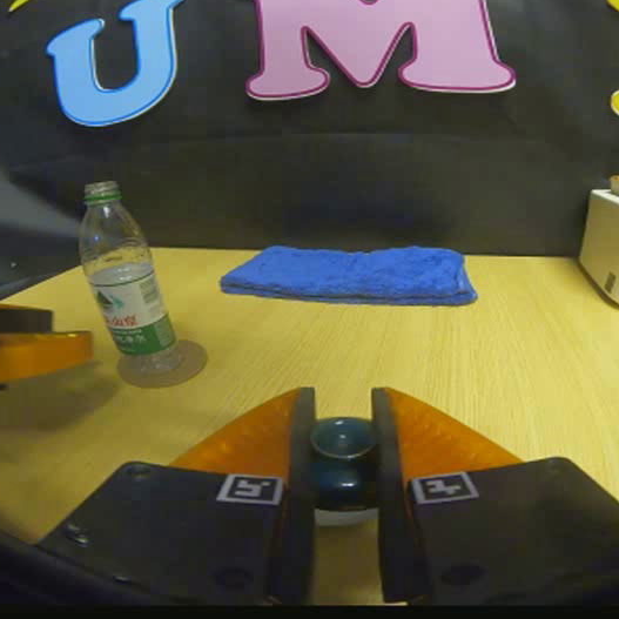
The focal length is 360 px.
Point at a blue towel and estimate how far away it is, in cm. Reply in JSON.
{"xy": [414, 274], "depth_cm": 48.2}
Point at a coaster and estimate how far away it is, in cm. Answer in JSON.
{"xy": [194, 356], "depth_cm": 34.4}
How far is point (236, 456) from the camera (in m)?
0.085
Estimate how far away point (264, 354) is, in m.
0.351
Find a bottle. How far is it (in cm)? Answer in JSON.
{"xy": [110, 239], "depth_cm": 25.3}
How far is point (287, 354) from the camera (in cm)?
35.1
